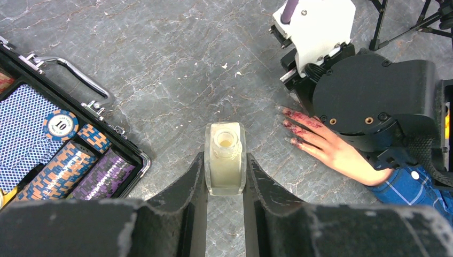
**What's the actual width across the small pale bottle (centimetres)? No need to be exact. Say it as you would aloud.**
two centimetres

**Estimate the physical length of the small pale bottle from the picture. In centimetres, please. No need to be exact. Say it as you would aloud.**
four centimetres

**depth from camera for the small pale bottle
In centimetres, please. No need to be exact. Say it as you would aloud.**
twelve centimetres

